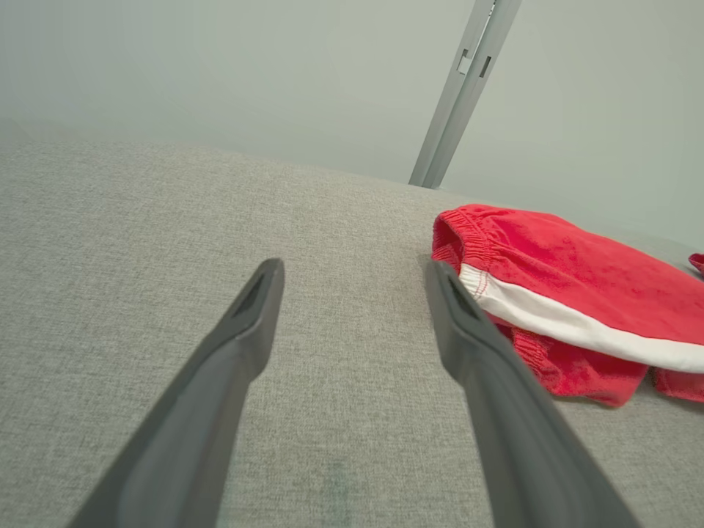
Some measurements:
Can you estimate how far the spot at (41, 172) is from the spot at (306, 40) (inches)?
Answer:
18.1 in.
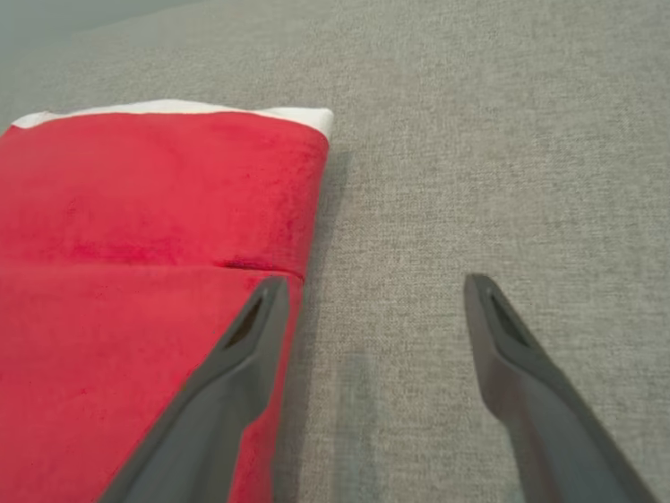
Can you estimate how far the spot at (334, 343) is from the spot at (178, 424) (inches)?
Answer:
3.3 in.
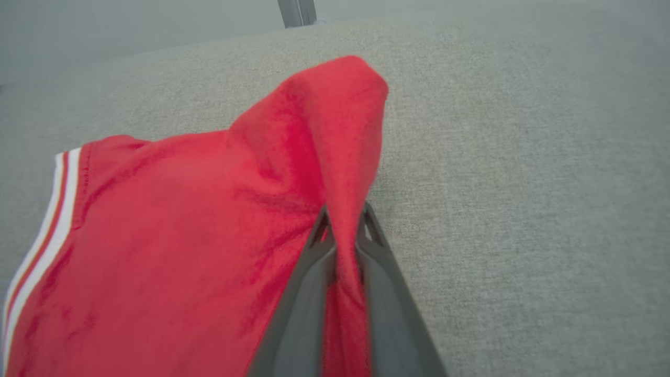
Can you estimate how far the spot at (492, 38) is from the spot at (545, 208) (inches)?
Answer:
7.1 in.
